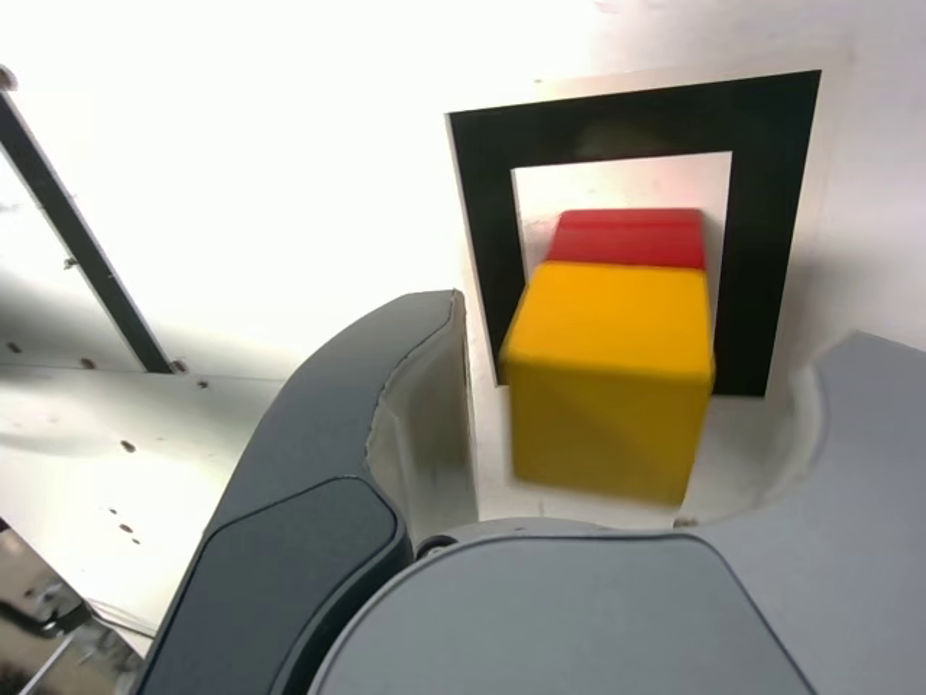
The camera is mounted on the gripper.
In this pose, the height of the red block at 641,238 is 3.1 centimetres.
